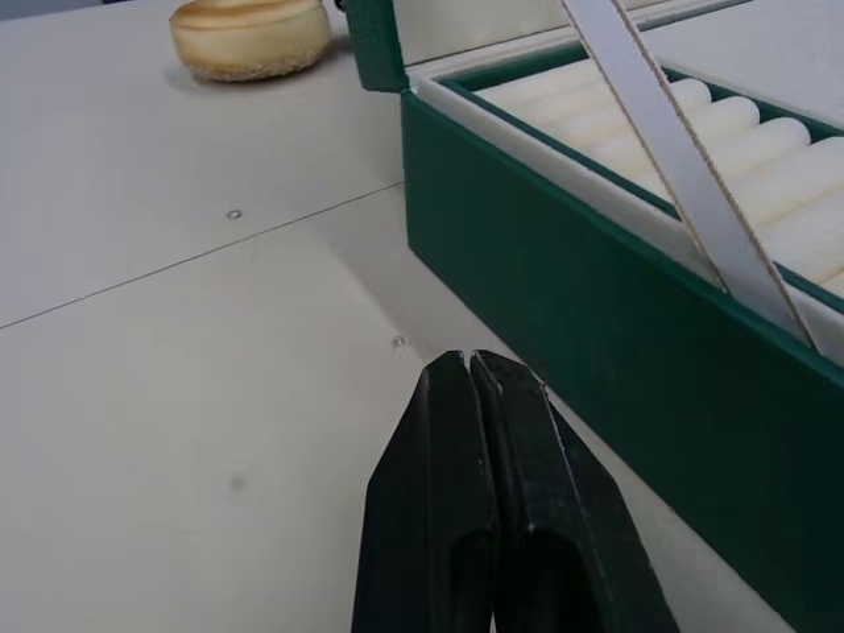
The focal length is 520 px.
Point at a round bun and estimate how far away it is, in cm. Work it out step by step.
Pixel: (230, 40)
Endpoints: (174, 40), (330, 40)
Apparent size = 330 - 174 = 156 px
True size ~ 8.8 cm
Distance = focal length * true size / apparent size = 520 * 8.8 / 156 = 29.3 cm
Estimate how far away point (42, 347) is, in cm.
16.3
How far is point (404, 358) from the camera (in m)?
0.156
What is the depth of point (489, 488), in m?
0.061
